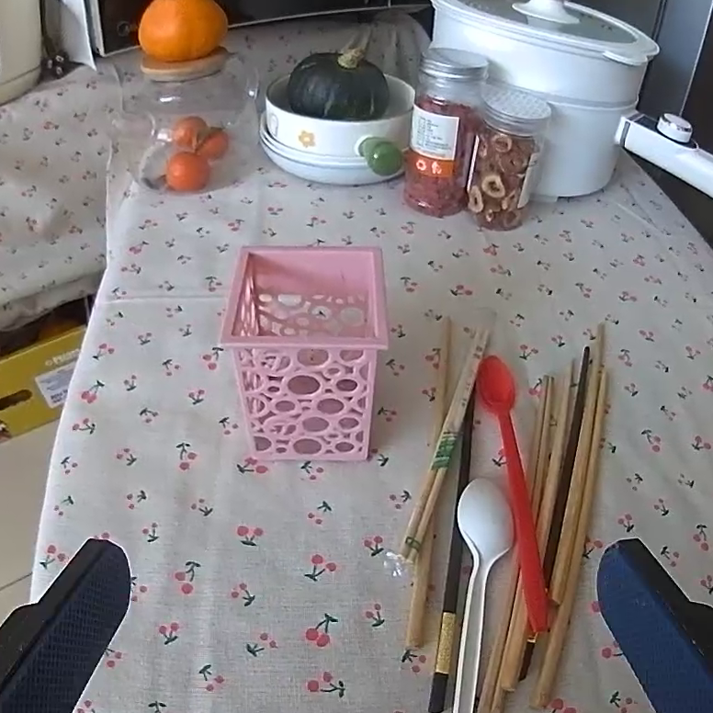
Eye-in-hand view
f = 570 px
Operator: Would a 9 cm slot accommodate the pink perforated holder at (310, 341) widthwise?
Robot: yes
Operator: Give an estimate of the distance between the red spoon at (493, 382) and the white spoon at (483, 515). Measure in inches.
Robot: 4.2 in
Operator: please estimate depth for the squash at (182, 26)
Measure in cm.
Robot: 39.5 cm
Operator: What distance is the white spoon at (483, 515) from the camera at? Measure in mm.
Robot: 290 mm
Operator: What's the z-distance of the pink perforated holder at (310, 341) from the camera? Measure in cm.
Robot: 25.0 cm
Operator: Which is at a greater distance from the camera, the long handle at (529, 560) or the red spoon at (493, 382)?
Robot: the red spoon
